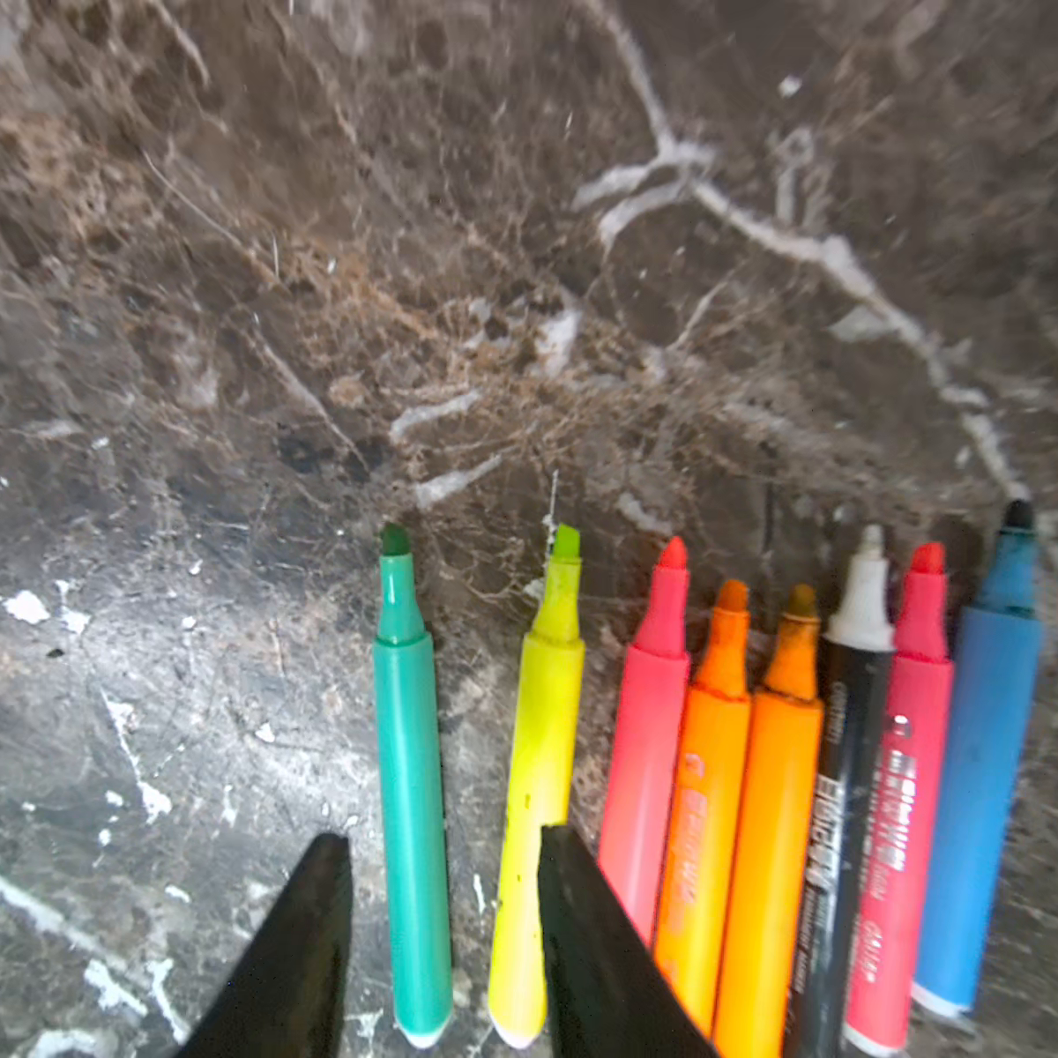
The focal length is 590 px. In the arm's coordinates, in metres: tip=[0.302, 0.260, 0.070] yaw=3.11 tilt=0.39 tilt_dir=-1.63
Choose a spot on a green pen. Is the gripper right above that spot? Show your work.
Green pen: at (412, 778)
Where the gripper would land: (444, 730)
Error right in the image ≈ -0.008 m
Error up in the image ≈ -0.009 m
Image right, in the arm's axes = (cos(yaw), sin(yaw)) = (cos(3.11), sin(3.11)) = (-1.000, 0.032)
Image up, in the arm's axes = (-sin(yaw), cos(yaw)) = (-0.032, -1.000)
Move = error right × image right + error up × image up = -0.008 × (-1.000, 0.032) + (-0.009) × (-0.032, -1.000) = (0.008, 0.009) m
Goal = tip + move = (0.302, 0.260) + (0.008, 0.009) = (0.310, 0.269) m
Length of the move = √(0.008² + 0.009²) = 0.012 m
Lined up (within 0.02 m)? 0.012 < 0.02, so yes
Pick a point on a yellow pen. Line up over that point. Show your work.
Yellow pen: at (540, 762)
Where the gripper would land: (444, 730)
Error right in the image ≈ 0.023 m
Error up in the image ≈ -0.006 m
Image right, in the arm's axes = (cos(yaw), sin(yaw)) = (cos(3.11), sin(3.11)) = (-1.000, 0.032)
Image up, in the arm's axes = (-sin(yaw), cos(yaw)) = (-0.032, -1.000)
Move = error right × image right + error up × image up = 0.023 × (-1.000, 0.032) + (-0.006) × (-0.032, -1.000) = (-0.023, 0.007) m
Goal = tip + move = (0.302, 0.260) + (-0.023, 0.007) = (0.279, 0.267) m
Length of the move = √((-0.023)² + 0.007²) = 0.024 m
Lined up before the move (within 0.02 m)? 0.024 ≥ 0.02, so no
